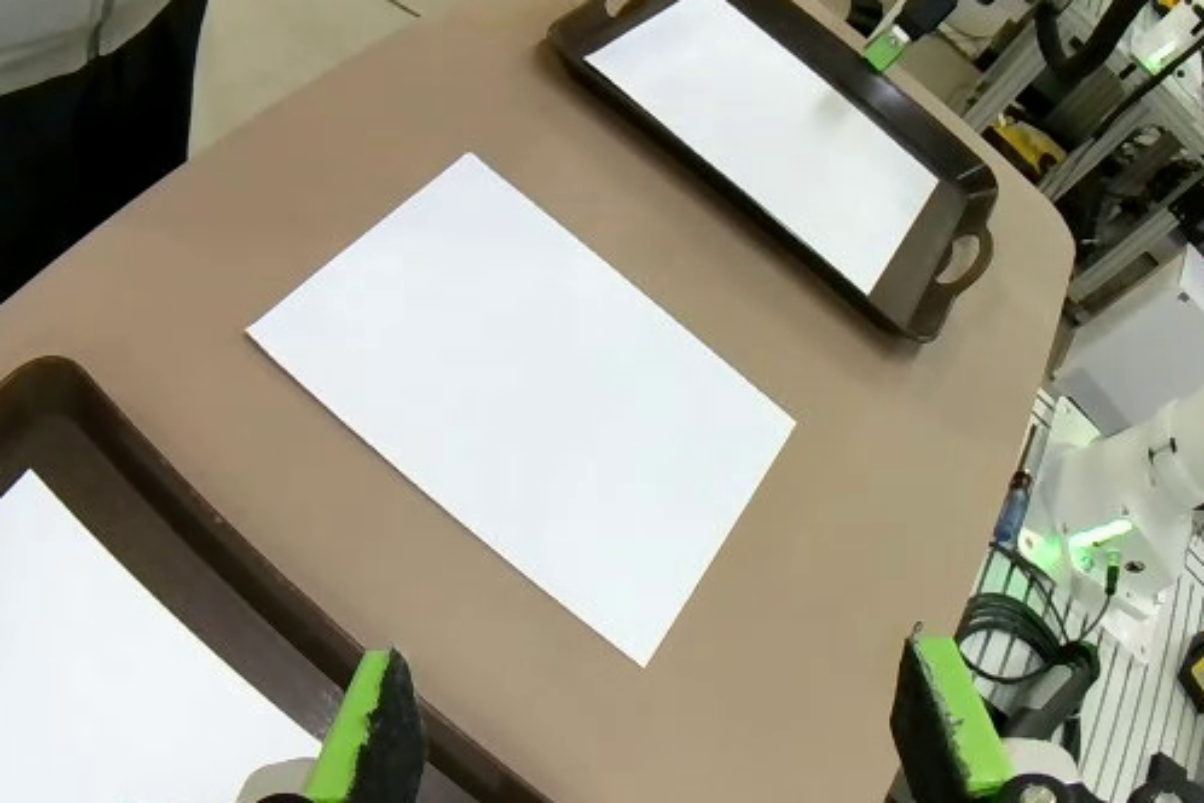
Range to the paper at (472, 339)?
0.527 meters
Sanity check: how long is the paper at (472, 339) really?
0.296 meters
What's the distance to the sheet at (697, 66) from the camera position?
0.728 meters
